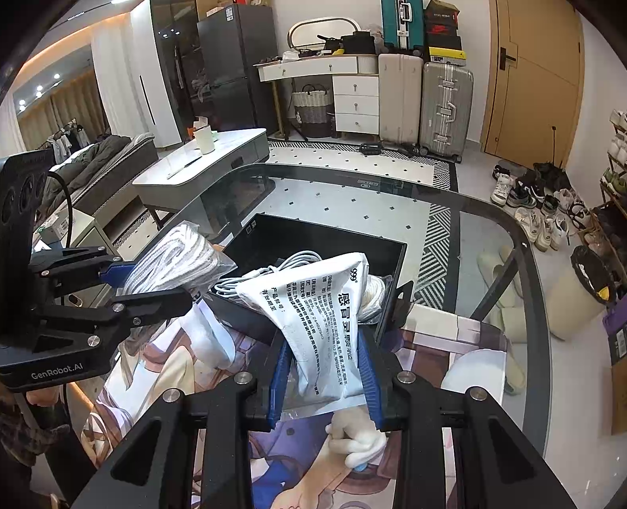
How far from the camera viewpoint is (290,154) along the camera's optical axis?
67.82 inches

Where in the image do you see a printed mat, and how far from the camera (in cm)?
(471,339), 21.4 cm

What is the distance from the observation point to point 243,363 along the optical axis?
0.748ft

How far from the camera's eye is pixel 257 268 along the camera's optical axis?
301mm

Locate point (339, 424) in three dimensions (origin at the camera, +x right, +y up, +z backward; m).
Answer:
(0.019, -0.131, -0.154)

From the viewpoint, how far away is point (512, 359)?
1.647ft

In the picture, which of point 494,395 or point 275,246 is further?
point 275,246

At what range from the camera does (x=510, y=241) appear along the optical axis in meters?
0.352

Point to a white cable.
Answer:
[288,265]

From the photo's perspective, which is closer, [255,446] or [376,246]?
[255,446]

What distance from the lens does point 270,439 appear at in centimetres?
17.0

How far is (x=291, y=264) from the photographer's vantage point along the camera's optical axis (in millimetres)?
260

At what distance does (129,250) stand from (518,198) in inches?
91.19

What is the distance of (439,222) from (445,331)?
92.1 centimetres

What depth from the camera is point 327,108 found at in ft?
5.636

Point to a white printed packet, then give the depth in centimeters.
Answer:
(326, 319), 11.0 centimeters

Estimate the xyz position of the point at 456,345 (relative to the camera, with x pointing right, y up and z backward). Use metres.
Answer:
(0.151, -0.094, -0.213)

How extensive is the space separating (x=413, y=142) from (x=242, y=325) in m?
1.787

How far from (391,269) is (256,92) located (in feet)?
7.078

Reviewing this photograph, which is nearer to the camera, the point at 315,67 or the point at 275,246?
the point at 275,246
